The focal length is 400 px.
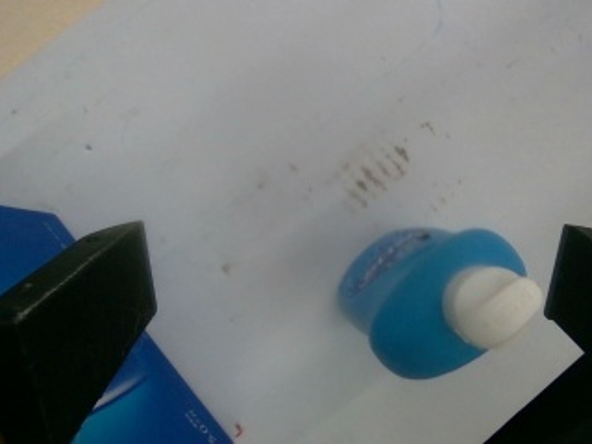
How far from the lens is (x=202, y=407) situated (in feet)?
1.077

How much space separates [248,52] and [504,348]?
13.36 inches

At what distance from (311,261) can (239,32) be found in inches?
8.17

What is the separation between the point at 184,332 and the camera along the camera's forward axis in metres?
0.337

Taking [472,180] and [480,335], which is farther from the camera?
[472,180]

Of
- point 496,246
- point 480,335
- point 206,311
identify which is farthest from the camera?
point 206,311

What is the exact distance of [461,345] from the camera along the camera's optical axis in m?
0.170

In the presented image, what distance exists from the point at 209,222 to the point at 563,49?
0.350 metres

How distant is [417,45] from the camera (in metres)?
0.350

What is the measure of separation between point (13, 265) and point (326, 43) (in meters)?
0.287

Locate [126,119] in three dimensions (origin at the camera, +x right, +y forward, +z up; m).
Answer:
(-0.143, 0.344, 0.087)

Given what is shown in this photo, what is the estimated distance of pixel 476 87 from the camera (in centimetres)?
34.9

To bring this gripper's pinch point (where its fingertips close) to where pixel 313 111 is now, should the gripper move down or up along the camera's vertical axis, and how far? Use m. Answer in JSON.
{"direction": "up", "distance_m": 0.097}

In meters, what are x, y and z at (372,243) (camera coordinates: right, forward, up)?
(0.066, 0.342, -0.018)

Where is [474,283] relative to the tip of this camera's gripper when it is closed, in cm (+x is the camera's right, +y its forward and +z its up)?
(5.7, 4.4, -2.2)

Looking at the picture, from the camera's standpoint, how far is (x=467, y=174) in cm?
34.6

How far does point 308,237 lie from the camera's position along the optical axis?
0.342 m

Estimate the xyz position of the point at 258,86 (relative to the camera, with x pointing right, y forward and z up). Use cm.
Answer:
(-3.2, 34.7, 11.7)

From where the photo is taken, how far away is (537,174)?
347mm

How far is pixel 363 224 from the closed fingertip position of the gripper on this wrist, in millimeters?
236

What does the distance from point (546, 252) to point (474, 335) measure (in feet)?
0.800

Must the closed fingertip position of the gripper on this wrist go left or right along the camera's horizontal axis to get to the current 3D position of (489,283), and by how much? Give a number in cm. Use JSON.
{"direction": "right", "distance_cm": 6.1}

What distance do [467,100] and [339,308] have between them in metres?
0.213

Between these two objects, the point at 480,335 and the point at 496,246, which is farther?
the point at 496,246

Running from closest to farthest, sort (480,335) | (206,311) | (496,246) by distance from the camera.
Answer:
(480,335) < (496,246) < (206,311)

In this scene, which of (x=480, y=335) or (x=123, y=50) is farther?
(x=123, y=50)

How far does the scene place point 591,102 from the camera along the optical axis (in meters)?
0.349
